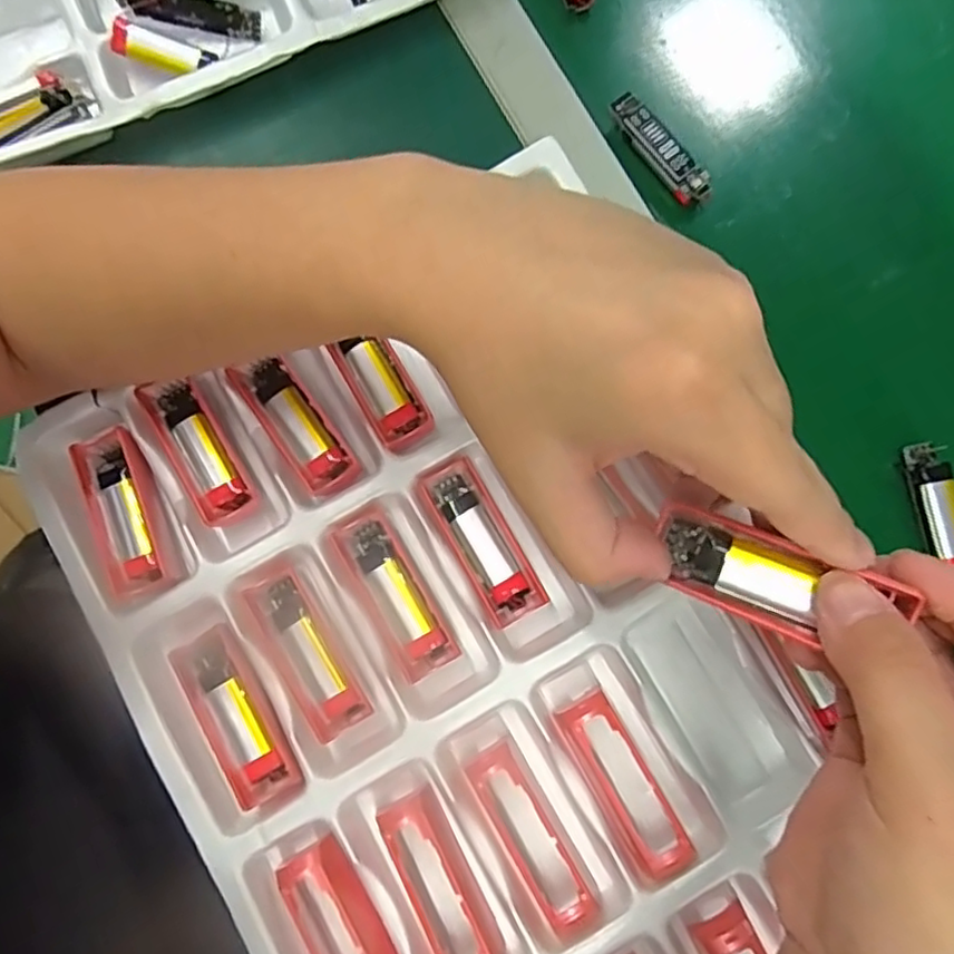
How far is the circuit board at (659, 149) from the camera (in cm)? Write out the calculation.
Edges: (615, 100), (703, 198)
Real size ≈ 7.1 cm
Size in the image = sqrt((703 - 615)^2 + (198 - 100)^2) = 132 px
Focal length ≈ 710 px
Distance from the camera = focal length * real size / size in the image = 710 * 7.1 / 132 = 38.2 cm
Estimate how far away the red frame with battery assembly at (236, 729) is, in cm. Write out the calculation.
Edges: (198, 637), (276, 799)
Real size ≈ 8.2 cm
Size in the image = sqrt((276 - 198)^2 + (799 - 637)^2) = 180 px
Distance from the camera = focal length * real size / size in the image = 710 * 8.2 / 180 = 32.3 cm
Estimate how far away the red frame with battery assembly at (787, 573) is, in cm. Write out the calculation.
Edges: (659, 526), (916, 622)
Real size ≈ 8.5 cm
Size in the image = sqrt((916 - 659)^2 + (622 - 526)^2) = 274 px
Distance from the camera = focal length * real size / size in the image = 710 * 8.5 / 274 = 22.0 cm
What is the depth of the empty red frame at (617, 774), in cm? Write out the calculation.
Edges: (577, 701), (675, 875)
Real size ≈ 8.8 cm
Size in the image = sqrt((675 - 577)^2 + (875 - 701)^2) = 200 px
Distance from the camera = focal length * real size / size in the image = 710 * 8.8 / 200 = 31.2 cm
